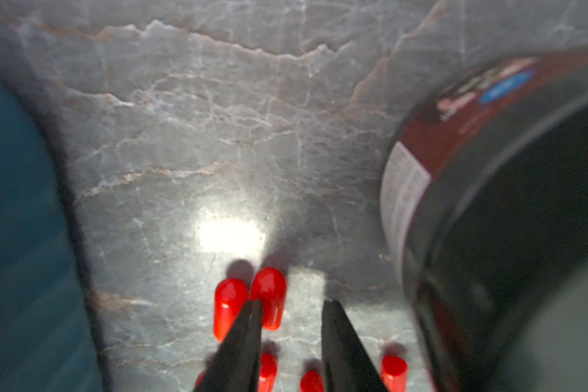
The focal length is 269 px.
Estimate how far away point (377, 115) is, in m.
0.08
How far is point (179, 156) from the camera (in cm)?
9.0
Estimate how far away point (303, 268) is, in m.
0.10
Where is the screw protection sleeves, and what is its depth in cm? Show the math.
Position in the image: (269, 293)
Opposite edges: (250, 294), (285, 301)
Apparent span = sqrt((285 - 250)^2 + (301 - 294)^2) = 36 px
True span ≈ 1.3 cm
Distance = focal length * true span / apparent span = 269 * 1.3 / 36 = 9.7 cm
